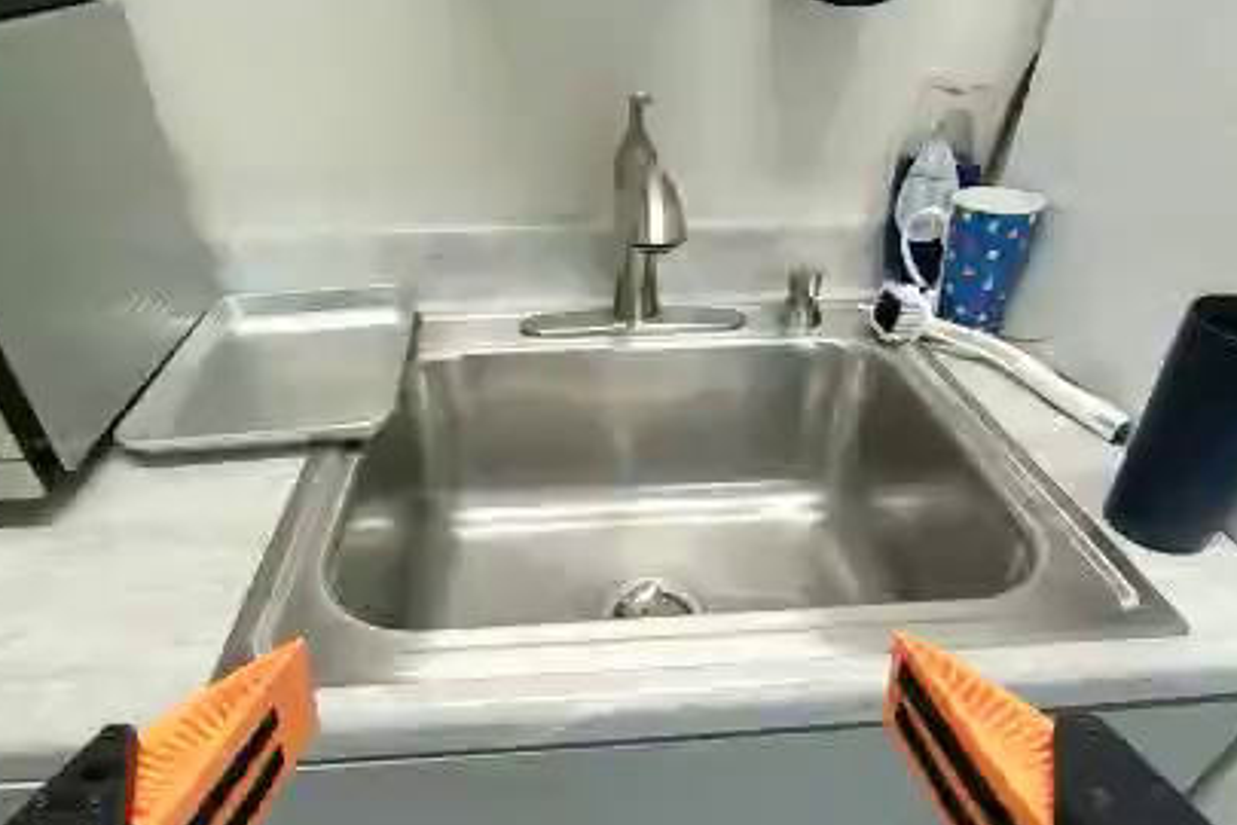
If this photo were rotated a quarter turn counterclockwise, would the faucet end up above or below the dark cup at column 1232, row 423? Below.
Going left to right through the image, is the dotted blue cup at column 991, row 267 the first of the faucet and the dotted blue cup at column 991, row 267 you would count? No.
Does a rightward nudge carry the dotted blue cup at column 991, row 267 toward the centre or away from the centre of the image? Away from the centre.
